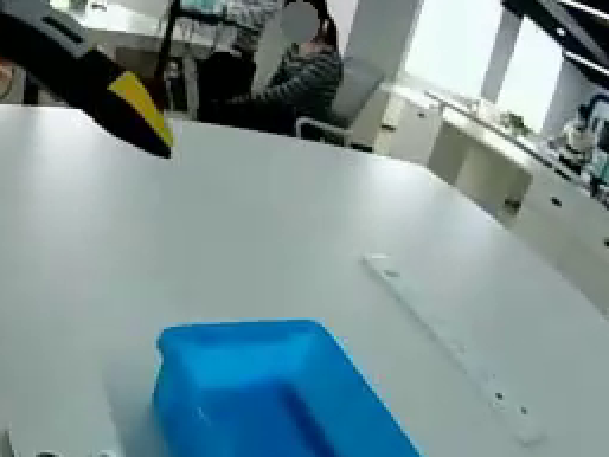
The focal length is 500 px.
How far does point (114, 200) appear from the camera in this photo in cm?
50.6

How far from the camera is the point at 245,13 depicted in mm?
2333

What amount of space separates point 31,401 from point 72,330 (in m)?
0.073

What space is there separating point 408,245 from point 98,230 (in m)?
0.439

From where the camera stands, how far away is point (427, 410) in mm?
391

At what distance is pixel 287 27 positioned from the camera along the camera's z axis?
2.272m

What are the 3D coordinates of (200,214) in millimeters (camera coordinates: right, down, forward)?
(-115, -16, 547)

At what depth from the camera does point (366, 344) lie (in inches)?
17.37

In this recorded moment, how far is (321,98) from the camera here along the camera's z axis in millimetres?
2308

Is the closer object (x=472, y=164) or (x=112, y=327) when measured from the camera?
(x=112, y=327)

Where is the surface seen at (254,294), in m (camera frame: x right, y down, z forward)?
(-0.044, 0.059, 0.442)

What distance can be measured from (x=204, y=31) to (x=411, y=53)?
3.374 metres

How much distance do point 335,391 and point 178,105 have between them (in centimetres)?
232.3

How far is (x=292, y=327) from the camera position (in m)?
0.332

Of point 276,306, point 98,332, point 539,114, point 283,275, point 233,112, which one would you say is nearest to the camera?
point 98,332

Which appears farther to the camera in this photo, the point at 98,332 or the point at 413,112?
the point at 413,112

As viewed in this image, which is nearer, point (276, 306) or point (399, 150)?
point (276, 306)

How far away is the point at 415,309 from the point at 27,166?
1.531 ft

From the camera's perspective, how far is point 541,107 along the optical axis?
558.5 cm

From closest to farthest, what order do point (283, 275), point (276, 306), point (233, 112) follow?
point (276, 306) → point (283, 275) → point (233, 112)

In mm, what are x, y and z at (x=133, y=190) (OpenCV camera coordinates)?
(-190, -45, 541)

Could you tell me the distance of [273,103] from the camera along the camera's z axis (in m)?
2.287

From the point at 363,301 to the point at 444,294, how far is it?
0.507ft
